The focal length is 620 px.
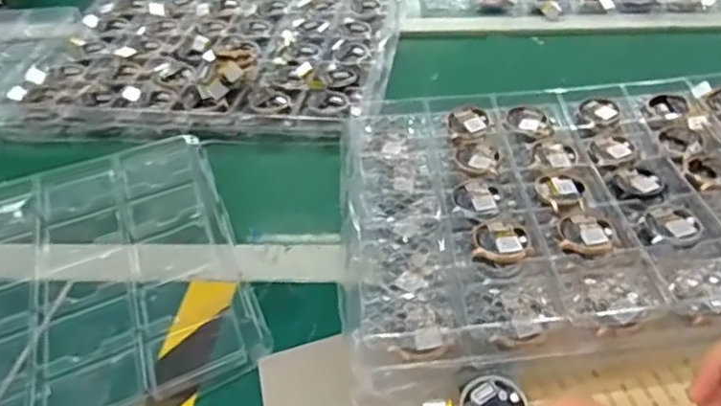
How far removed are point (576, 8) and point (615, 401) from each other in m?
0.597

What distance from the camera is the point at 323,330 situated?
49.2 cm

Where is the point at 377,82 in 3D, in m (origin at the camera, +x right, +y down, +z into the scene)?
(0.023, -0.143, 0.725)

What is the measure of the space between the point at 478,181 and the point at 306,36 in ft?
1.255

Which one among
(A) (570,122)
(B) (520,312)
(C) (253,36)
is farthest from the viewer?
(C) (253,36)

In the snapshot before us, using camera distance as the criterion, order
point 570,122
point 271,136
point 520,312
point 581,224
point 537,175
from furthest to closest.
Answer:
point 271,136 > point 570,122 > point 537,175 > point 581,224 > point 520,312

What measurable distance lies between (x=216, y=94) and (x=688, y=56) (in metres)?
0.585

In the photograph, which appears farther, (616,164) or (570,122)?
(570,122)

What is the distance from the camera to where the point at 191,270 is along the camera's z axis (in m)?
0.548

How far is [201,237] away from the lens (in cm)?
58.1

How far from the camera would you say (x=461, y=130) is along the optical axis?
1.968 ft

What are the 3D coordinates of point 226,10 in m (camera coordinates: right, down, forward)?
(-0.185, -0.274, 0.879)

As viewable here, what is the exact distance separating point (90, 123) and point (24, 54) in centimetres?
22.6

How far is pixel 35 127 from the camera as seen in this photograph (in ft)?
2.429

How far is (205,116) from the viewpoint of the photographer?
700 millimetres

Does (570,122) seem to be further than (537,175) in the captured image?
Yes

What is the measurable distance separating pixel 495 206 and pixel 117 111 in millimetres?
451

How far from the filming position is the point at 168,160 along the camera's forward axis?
655mm

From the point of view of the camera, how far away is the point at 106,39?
2.819ft

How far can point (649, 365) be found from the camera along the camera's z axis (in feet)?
1.422

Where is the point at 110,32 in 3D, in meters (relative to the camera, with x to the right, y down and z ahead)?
(-0.336, -0.237, 0.873)

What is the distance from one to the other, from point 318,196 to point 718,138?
402 mm

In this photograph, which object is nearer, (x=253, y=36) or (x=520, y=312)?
(x=520, y=312)
